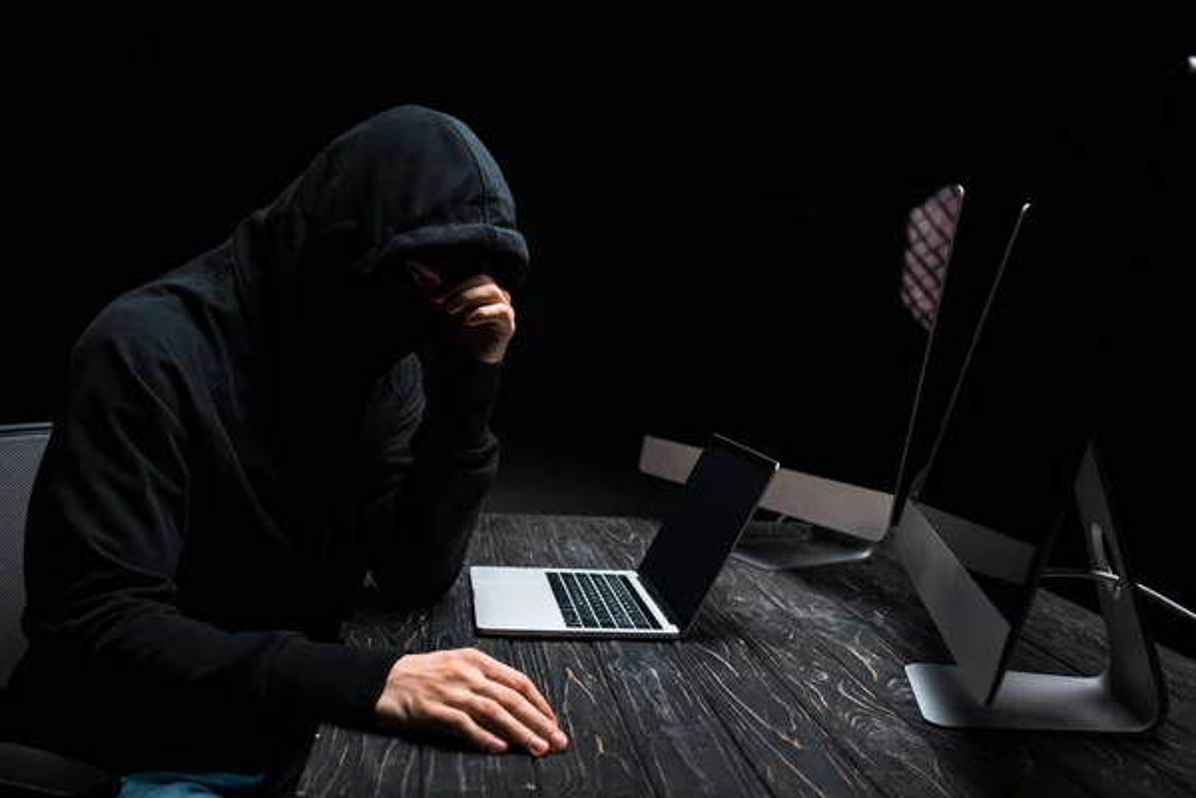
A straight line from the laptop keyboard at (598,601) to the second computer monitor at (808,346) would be 0.5 m long.
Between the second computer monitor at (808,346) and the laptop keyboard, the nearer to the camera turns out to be the laptop keyboard.
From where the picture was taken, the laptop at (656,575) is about 1.4 m away.
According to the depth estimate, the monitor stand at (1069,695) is 1.1 m from the camera.
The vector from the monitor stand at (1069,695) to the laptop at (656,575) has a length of 0.4 m.
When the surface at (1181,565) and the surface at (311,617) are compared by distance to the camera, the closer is the surface at (311,617).
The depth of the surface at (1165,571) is 1.6 m.
